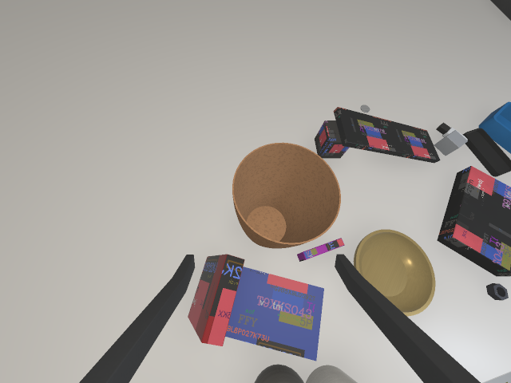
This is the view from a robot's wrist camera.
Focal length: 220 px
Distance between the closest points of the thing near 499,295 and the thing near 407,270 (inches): 4.0
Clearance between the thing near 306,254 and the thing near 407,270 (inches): 0.7
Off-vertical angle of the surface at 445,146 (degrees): 0
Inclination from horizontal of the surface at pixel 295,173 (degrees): 83
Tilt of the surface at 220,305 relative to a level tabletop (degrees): 18
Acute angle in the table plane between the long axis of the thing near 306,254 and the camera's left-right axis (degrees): 19
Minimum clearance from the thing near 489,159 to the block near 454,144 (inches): 1.3
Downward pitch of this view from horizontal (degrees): 67
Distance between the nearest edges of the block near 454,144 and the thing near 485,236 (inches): 1.4
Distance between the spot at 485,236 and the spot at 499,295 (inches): 3.2
